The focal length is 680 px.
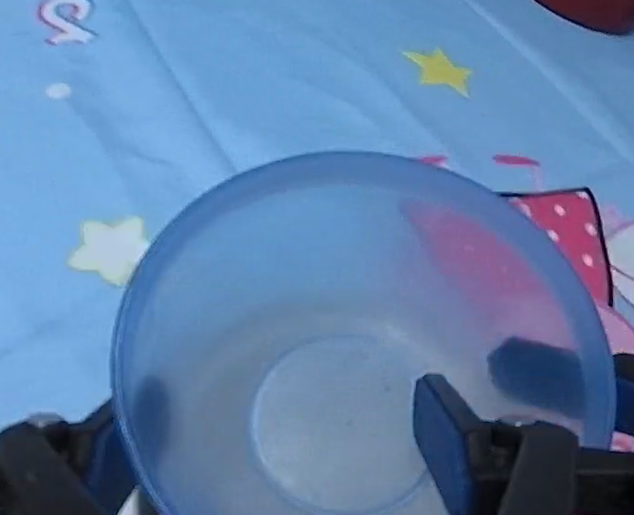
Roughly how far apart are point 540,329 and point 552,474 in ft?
0.229

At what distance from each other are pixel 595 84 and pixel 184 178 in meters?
0.328

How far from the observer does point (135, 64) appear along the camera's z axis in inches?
14.62

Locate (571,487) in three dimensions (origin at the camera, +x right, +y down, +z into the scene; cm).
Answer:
(3.3, 3.0, 8.1)

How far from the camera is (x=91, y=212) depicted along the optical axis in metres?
0.302

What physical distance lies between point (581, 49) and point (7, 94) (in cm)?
42.8

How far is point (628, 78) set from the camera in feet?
1.646

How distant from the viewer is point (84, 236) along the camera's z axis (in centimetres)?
29.2

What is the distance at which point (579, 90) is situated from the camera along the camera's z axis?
0.467 meters

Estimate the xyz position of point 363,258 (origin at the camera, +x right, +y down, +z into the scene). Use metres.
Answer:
(0.010, 0.000, 0.149)

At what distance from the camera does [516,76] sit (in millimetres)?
457

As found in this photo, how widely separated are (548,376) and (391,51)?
0.328m

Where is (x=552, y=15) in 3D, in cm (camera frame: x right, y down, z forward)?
(20.3, -20.7, 53.7)

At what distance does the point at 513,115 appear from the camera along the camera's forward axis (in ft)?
1.395

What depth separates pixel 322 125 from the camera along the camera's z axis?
14.73 inches

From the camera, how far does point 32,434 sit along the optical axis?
93 mm

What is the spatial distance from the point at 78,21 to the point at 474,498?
378 millimetres
